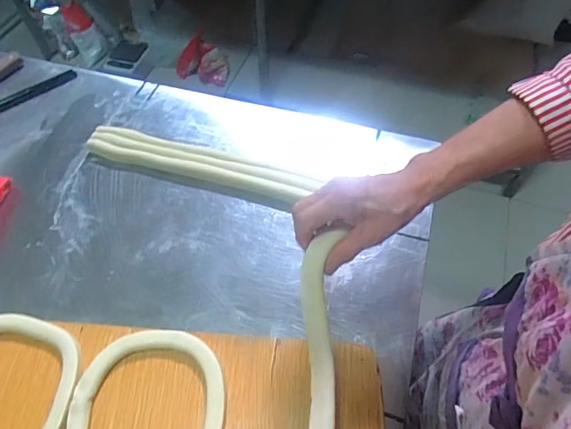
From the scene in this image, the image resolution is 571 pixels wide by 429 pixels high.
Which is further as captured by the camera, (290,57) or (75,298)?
(290,57)

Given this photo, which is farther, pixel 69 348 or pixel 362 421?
pixel 69 348

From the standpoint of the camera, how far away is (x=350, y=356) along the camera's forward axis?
1.573 ft

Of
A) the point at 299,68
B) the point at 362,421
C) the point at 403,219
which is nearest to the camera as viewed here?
the point at 403,219

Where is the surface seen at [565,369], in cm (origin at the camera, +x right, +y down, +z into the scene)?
(13.5, 7.5, 20.7)

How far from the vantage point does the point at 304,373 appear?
0.479 m

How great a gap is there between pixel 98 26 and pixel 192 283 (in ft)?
5.781

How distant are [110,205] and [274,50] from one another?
1.422 metres

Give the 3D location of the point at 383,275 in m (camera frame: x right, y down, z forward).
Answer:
(0.127, 0.079, 0.545)

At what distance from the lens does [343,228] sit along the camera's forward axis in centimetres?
41.1

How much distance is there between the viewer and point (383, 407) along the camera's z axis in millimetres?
463

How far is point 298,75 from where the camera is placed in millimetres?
1728

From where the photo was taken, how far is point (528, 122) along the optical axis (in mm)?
368

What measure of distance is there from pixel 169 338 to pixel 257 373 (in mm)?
112

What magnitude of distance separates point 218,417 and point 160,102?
0.519 meters

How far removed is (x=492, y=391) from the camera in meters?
0.357

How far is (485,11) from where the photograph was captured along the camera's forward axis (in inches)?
70.90

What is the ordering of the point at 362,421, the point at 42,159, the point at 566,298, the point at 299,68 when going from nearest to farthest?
the point at 566,298, the point at 362,421, the point at 42,159, the point at 299,68

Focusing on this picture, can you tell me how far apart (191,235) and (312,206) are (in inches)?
9.74

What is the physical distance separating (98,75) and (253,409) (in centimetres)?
64.8

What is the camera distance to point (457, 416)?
1.261 feet

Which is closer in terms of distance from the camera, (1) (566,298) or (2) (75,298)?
(1) (566,298)

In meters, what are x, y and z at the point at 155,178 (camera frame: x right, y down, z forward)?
(-0.201, -0.056, 0.638)
